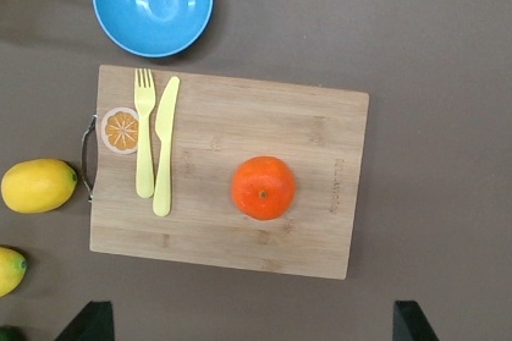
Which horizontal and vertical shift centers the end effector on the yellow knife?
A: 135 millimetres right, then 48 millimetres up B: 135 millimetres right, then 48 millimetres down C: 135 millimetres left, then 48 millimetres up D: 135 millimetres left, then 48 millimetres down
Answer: C
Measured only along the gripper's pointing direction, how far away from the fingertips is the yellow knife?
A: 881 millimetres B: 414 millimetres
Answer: B
